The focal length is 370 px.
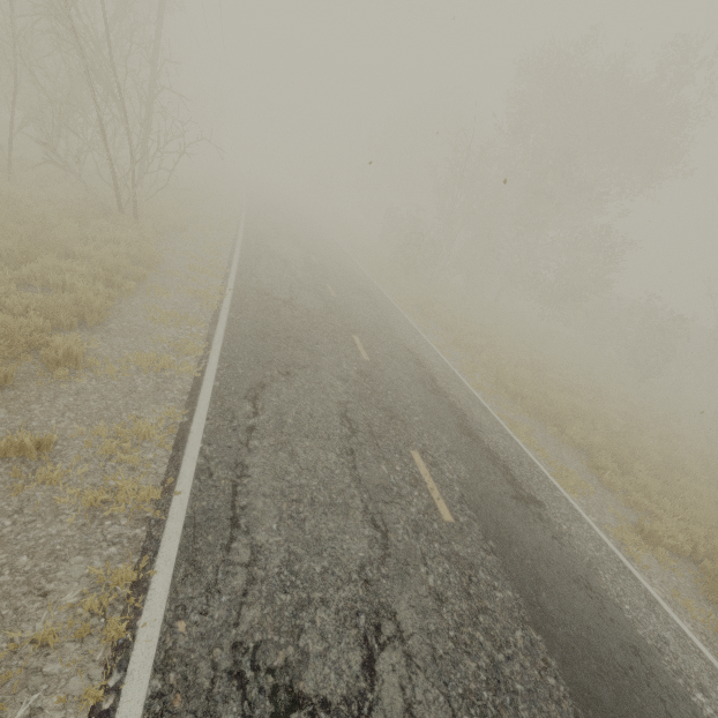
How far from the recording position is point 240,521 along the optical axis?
164 inches

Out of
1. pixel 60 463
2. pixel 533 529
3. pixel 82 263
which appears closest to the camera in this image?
pixel 60 463

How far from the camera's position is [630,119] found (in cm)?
2173

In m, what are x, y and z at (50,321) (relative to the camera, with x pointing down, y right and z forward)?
(-0.64, -5.24, 6.23)

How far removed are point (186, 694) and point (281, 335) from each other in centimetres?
704

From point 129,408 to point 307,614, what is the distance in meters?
3.78

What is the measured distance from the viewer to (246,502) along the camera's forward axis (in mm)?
4416

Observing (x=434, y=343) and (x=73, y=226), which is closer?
(x=73, y=226)

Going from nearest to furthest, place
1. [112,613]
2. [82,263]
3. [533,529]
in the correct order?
[112,613] < [533,529] < [82,263]

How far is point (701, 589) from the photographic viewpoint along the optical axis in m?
6.80

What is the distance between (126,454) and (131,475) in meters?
0.36

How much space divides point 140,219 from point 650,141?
30.3 m

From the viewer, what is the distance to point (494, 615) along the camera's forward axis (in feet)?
14.0

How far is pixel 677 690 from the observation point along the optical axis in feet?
14.4

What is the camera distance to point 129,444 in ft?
15.4

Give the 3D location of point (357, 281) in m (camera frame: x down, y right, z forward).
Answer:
(-3.84, -0.10, 18.22)

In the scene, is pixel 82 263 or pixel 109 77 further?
pixel 109 77

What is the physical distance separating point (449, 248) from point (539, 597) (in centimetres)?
2386

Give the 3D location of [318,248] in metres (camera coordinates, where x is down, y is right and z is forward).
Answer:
(-6.53, -2.44, 21.92)

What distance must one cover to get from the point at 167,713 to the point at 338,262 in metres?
19.7

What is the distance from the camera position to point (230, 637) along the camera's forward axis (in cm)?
315

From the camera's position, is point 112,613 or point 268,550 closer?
point 112,613
